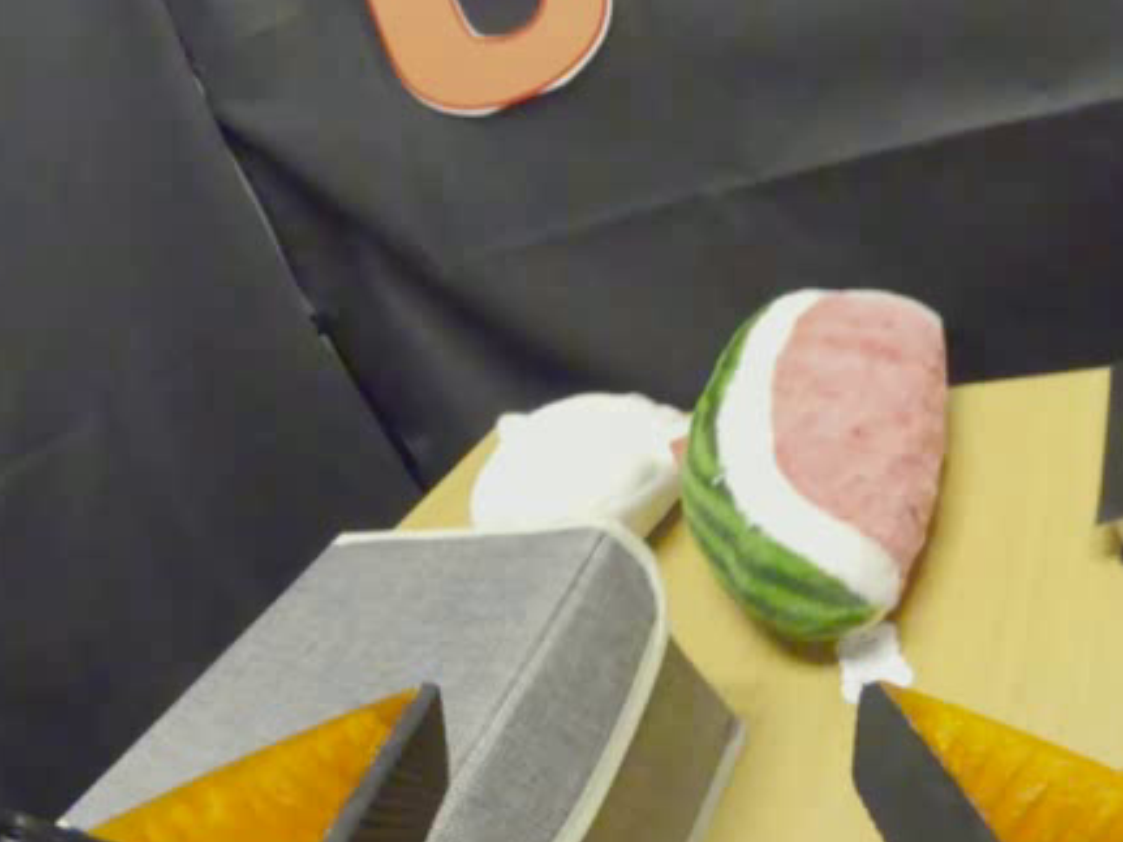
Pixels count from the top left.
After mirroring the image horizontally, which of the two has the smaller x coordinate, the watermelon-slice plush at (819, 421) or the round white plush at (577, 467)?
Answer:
The watermelon-slice plush
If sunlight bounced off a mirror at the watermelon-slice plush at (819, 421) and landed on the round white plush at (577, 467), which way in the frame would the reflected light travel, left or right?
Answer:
Left
